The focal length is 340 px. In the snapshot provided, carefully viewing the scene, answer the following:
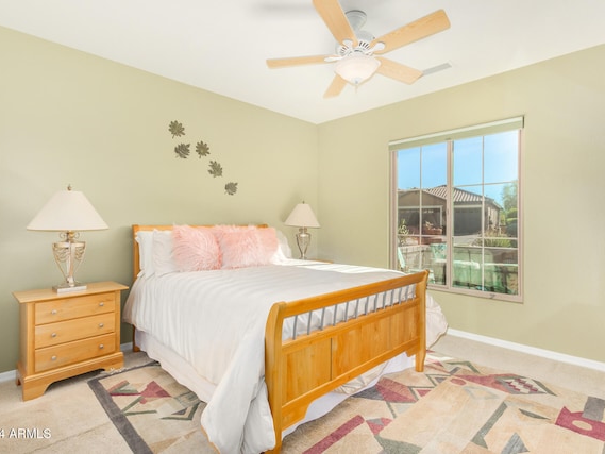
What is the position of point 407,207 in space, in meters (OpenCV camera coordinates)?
(1.26, -0.23, 4.00)

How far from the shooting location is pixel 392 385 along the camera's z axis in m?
2.39

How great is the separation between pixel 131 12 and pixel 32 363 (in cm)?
244

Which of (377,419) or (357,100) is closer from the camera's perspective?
(377,419)

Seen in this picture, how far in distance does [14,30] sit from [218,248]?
88.0 inches

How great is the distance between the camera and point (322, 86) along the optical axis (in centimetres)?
357

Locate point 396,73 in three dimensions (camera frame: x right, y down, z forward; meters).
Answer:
(0.70, -1.13, 2.49)

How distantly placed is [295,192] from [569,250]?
122 inches

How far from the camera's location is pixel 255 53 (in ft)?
9.54

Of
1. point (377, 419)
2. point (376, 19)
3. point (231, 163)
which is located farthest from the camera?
point (231, 163)

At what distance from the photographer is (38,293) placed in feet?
8.11

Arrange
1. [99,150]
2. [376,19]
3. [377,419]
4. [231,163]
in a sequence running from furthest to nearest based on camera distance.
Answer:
[231,163] → [99,150] → [376,19] → [377,419]

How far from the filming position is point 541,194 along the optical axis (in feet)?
9.68

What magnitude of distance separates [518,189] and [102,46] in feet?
12.6

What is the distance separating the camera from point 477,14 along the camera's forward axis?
227 centimetres

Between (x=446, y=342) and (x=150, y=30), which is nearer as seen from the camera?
(x=150, y=30)

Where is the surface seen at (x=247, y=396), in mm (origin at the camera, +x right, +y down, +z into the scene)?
(-251, 775, 1571)

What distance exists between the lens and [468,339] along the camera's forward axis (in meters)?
3.39

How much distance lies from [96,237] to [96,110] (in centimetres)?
110

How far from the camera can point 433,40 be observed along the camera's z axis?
2609mm

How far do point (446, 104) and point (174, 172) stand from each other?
9.55 feet

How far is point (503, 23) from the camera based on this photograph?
237cm

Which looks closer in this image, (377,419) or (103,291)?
(377,419)
